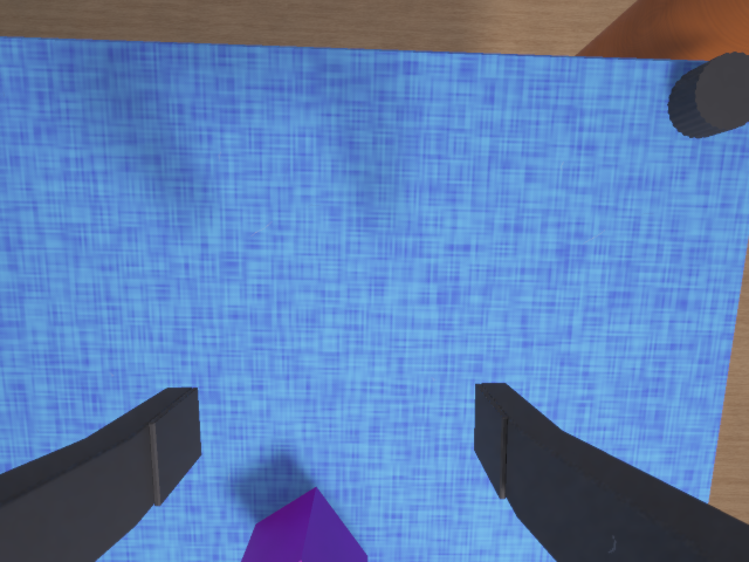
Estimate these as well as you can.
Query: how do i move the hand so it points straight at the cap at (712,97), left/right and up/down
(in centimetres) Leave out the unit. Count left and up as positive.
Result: (-19.3, +13.4)
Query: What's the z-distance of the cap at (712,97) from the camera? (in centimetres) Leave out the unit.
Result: 18.4
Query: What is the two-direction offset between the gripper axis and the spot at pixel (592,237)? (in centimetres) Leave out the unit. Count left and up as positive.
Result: (-14.6, +6.1)
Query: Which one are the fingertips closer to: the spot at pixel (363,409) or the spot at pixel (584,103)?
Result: spot at pixel (363,409)
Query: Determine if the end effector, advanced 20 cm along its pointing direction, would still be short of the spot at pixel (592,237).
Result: No.
